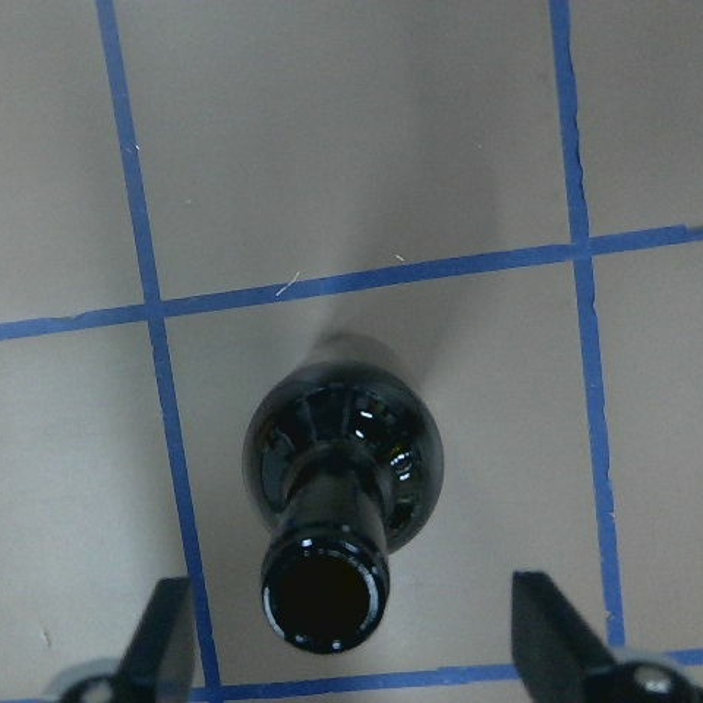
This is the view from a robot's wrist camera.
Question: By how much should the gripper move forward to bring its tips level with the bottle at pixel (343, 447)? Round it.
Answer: 2 inches

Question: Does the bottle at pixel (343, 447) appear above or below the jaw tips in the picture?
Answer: above

